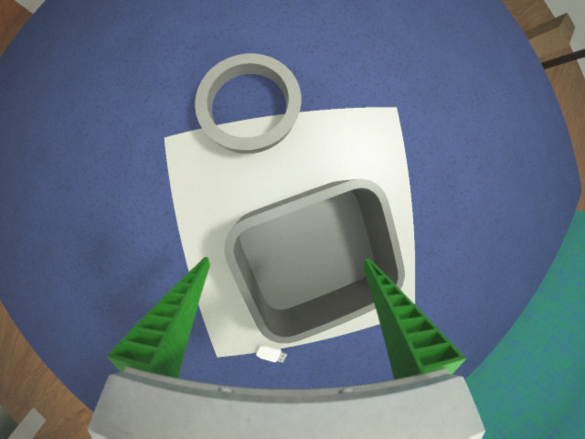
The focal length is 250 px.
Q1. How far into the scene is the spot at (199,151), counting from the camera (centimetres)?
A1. Close to 22.7 centimetres.

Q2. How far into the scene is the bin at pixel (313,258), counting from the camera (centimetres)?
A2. Close to 25.1 centimetres.

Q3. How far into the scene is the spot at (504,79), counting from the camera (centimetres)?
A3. Close to 26.2 centimetres.

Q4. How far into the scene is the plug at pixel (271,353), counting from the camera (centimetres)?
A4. Close to 25.5 centimetres.

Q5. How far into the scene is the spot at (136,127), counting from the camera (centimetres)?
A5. Close to 21.5 centimetres.

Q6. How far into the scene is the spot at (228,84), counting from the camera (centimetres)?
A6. Close to 22.2 centimetres.

